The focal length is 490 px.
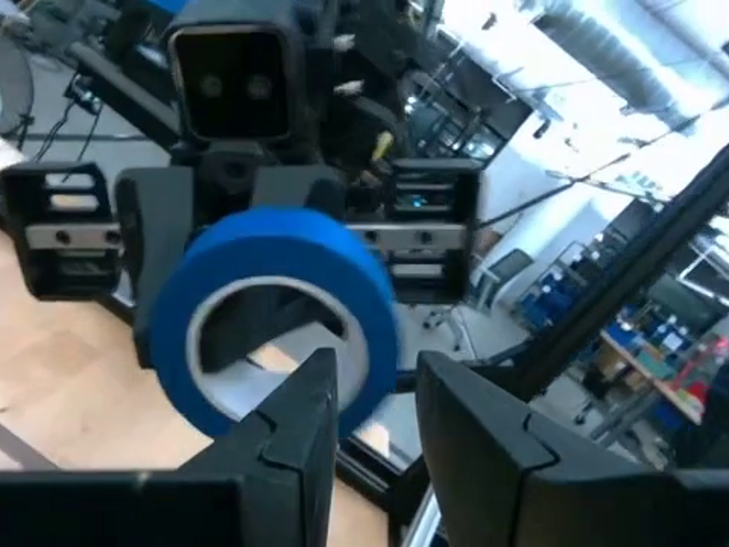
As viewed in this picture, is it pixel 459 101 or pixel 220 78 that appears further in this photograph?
pixel 459 101

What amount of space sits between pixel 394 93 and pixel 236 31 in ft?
0.333

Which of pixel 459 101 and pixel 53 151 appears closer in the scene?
pixel 53 151

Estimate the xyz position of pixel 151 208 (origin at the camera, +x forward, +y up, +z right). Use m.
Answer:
(0.161, 0.022, -0.072)

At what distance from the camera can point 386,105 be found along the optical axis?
0.258 meters

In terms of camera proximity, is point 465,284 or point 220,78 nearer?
point 220,78

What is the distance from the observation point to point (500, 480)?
0.066 m

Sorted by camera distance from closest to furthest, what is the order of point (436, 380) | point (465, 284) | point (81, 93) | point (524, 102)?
point (436, 380)
point (465, 284)
point (81, 93)
point (524, 102)

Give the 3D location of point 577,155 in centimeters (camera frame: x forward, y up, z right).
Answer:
(435.3, 100.7, 181.9)

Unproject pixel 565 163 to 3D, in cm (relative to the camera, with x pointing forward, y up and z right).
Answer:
(440.9, 95.5, 173.9)

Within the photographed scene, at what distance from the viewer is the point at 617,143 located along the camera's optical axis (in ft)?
13.789

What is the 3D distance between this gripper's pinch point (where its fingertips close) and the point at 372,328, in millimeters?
9

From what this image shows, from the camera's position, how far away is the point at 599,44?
3883mm

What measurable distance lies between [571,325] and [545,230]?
441.1 centimetres

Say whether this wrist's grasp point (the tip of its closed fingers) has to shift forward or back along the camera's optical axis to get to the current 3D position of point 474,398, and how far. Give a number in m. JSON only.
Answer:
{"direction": "back", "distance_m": 0.030}

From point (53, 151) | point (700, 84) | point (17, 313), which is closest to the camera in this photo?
point (17, 313)

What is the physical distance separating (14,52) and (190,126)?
2.465m

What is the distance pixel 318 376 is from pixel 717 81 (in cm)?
453.6

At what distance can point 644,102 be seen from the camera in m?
3.915

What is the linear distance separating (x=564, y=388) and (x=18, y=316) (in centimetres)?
532.1

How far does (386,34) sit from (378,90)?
2.6 cm

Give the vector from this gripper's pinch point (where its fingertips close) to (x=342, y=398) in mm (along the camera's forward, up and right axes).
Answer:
(8, -10, -7)

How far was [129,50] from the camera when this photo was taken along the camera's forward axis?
85.5 centimetres

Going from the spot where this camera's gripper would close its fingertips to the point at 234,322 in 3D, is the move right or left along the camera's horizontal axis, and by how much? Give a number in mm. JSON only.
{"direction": "left", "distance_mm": 34}

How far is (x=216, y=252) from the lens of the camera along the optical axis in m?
0.104

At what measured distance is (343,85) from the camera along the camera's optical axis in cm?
24.5

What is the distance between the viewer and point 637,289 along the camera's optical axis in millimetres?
507
